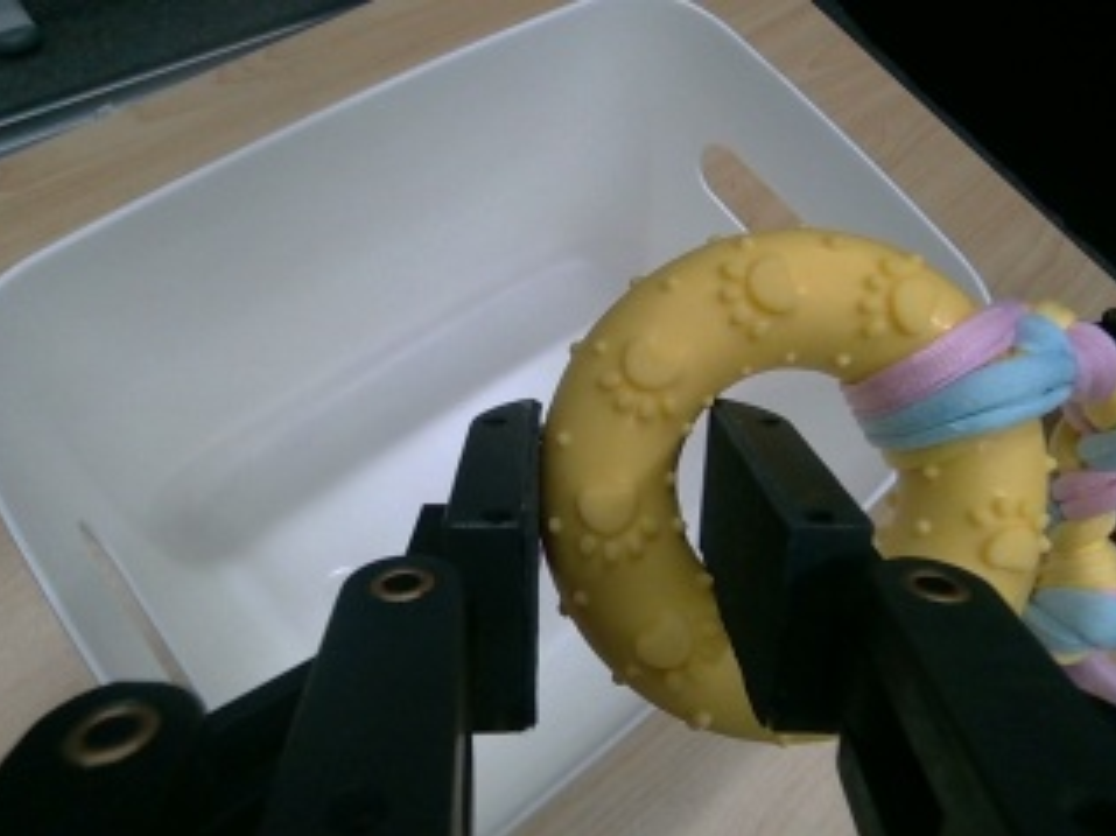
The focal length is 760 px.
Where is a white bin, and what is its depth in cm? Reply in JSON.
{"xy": [243, 264], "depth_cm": 24.2}
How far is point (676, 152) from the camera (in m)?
0.310
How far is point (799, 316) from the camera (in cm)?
8.9
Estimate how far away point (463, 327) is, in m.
0.355
